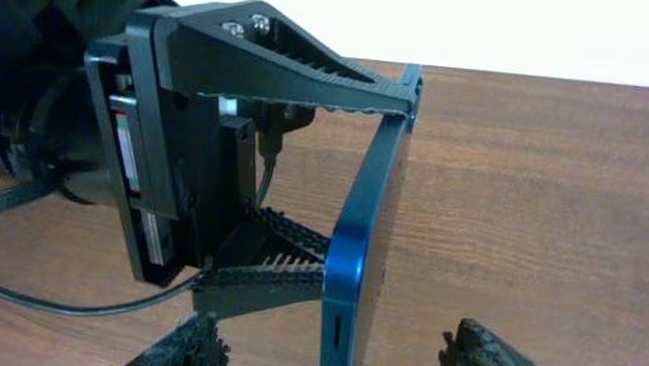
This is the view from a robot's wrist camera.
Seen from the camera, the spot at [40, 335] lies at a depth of 43.5cm.
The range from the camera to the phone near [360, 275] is 7.9cm.
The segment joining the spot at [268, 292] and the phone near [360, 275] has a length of 9.7cm.
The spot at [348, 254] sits 8.0cm from the camera.
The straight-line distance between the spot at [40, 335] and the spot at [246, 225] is 37.9cm.
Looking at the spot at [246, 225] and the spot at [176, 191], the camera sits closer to the spot at [176, 191].
